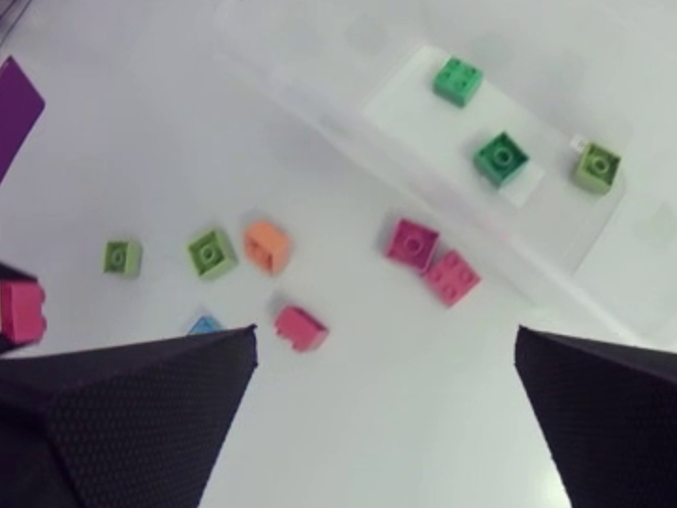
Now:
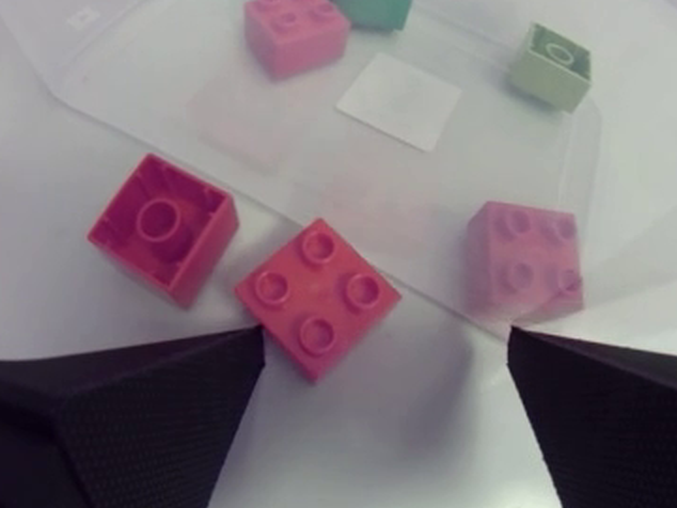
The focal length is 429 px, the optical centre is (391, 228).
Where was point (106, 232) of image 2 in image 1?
[394, 261]
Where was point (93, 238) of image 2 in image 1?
[391, 265]
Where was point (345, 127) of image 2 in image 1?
[487, 199]
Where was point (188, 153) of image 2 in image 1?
[416, 215]
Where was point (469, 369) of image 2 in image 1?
[534, 310]
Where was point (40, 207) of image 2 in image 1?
[343, 243]
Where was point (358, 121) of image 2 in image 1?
[492, 195]
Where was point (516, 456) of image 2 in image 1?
hidden
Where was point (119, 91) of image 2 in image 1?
[370, 178]
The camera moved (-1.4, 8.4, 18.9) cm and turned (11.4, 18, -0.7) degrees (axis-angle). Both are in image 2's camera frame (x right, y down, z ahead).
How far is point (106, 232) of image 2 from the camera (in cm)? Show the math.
Same point in image 1: (394, 261)
Lens distortion: too large to triangulate
Depth by eye ~ 10.1 cm
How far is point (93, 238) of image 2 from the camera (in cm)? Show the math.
Same point in image 1: (391, 265)
Lens distortion: too large to triangulate
Depth by eye ~ 9.6 cm
